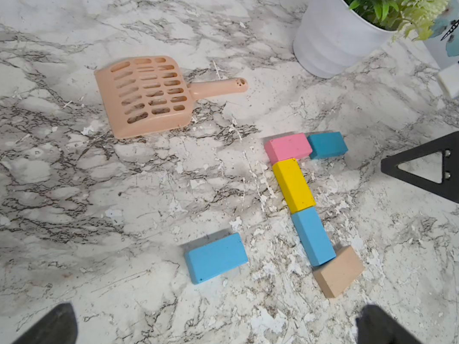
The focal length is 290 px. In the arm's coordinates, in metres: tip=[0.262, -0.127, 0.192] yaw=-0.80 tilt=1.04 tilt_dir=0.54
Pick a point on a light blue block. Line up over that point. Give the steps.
Light blue block: pixel (217, 257)
Where the gripper would land: (136, 327)
Error right in the image ≈ 0.067 m
Error up in the image ≈ 0.055 m
Image right, in the arm's axes = (cos(yaw), sin(yaw)) = (cos(-0.80), sin(-0.80)) = (0.697, -0.717)
Image up, in the arm's axes = (-sin(yaw), cos(yaw)) = (0.717, 0.697)
Move = error right × image right + error up × image up = 0.067 × (0.697, -0.717) + 0.055 × (0.717, 0.697) = (0.086, -0.010) m
Target = tip + move = (0.262, -0.127) + (0.086, -0.010) = (0.348, -0.137) m
Distance to move = √(0.086² + (-0.010)²) = 0.087 m
Already lined up (within 0.02 m)? 0.087 ≥ 0.02, so no
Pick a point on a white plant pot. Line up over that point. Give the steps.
White plant pot: pixel (335, 38)
Where the gripper would land: (136, 327)
Error right in the image ≈ 0.223 m
Error up in the image ≈ 0.334 m
Image right, in the arm's axes = (cos(yaw), sin(yaw)) = (cos(-0.80), sin(-0.80)) = (0.697, -0.717)
Image up, in the arm's axes = (-sin(yaw), cos(yaw)) = (0.717, 0.697)
Move = error right × image right + error up × image up = 0.223 × (0.697, -0.717) + 0.334 × (0.717, 0.697) = (0.395, 0.073) m
Target = tip + move = (0.262, -0.127) + (0.395, 0.073) = (0.657, -0.054) m
Distance to move = √(0.395² + 0.073²) = 0.402 m
Already lined up (within 0.02 m)? 0.402 ≥ 0.02, so no
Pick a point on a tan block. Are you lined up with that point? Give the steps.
Tan block: pixel (344, 269)
Where the gripper would land: (136, 327)
Error right in the image ≈ 0.218 m
Error up in the image ≈ 0.053 m
Image right, in the arm's axes = (cos(yaw), sin(yaw)) = (cos(-0.80), sin(-0.80)) = (0.697, -0.717)
Image up, in the arm's axes = (-sin(yaw), cos(yaw)) = (0.717, 0.697)
Move = error right × image right + error up × image up = 0.218 × (0.697, -0.717) + 0.053 × (0.717, 0.697) = (0.190, -0.119) m
Target = tip + move = (0.262, -0.127) + (0.190, -0.119) = (0.452, -0.246) m
Distance to move = √(0.190² + (-0.119)²) = 0.224 m
Lined up (within 0.02 m)? 0.224 ≥ 0.02, so no
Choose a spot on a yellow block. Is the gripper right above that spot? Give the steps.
Yellow block: pixel (298, 196)
Where the gripper would land: (136, 327)
Error right in the image ≈ 0.167 m
Error up in the image ≈ 0.125 m
Image right, in the arm's axes = (cos(yaw), sin(yaw)) = (cos(-0.80), sin(-0.80)) = (0.697, -0.717)
Image up, in the arm's axes = (-sin(yaw), cos(yaw)) = (0.717, 0.697)
Move = error right × image right + error up × image up = 0.167 × (0.697, -0.717) + 0.125 × (0.717, 0.697) = (0.206, -0.033) m
Target = tip + move = (0.262, -0.127) + (0.206, -0.033) = (0.468, -0.160) m
Distance to move = √(0.206² + (-0.033)²) = 0.209 m
Lined up (within 0.02 m)? 0.209 ≥ 0.02, so no
